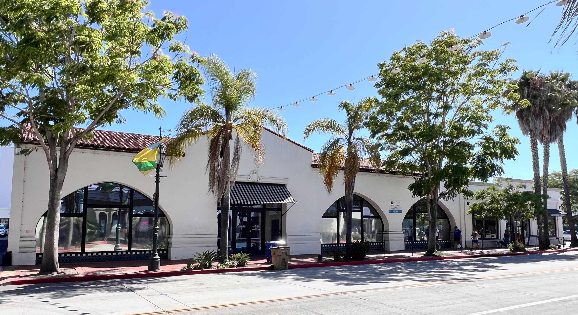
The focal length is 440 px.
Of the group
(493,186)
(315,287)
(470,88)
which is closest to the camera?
(315,287)

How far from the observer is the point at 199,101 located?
55.5ft

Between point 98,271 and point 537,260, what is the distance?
20405mm

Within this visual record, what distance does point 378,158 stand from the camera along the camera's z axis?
21.0 meters

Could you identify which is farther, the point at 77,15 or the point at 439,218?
the point at 439,218

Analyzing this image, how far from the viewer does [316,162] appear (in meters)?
24.5

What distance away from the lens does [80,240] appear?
59.0 feet

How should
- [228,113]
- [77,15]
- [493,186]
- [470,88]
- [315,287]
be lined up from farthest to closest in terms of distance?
[493,186] → [470,88] → [228,113] → [77,15] → [315,287]

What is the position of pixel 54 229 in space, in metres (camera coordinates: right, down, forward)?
(-7.84, 2.39, 14.68)

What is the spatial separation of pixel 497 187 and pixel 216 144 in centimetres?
2221

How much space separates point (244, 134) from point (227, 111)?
115cm

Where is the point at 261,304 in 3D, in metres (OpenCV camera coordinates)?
(-0.59, 3.21, 9.59)

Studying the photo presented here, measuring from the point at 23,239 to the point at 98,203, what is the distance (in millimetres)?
2996

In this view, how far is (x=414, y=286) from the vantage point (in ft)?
40.9

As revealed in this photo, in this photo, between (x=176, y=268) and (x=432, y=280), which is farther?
(x=176, y=268)

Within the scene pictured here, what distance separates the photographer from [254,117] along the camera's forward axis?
17844mm

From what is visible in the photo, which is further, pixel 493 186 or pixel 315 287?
pixel 493 186

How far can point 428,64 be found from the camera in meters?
21.7

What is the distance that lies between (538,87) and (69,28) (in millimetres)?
27293

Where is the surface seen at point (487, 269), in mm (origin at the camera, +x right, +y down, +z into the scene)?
(7988, 4502, 17641)

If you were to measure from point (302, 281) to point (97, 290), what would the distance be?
5.86 m

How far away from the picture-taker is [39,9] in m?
12.7

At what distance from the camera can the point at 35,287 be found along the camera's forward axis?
12.5m
